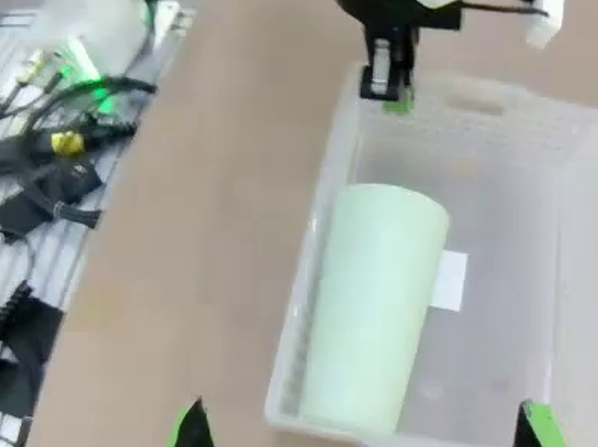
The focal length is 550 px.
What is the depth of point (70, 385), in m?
0.385
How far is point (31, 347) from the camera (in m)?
0.522
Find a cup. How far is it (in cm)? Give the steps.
Pixel: (373, 307)
Edge pixels: (346, 426), (397, 186)
Apparent size = √((397 − 346)² + (426 − 186)²) = 245 px
Actual size ≈ 15.4 cm
Distance from the camera = focal length × actual size / apparent size = 550 × 15.4 / 245 = 34.6 cm
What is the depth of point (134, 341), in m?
0.405
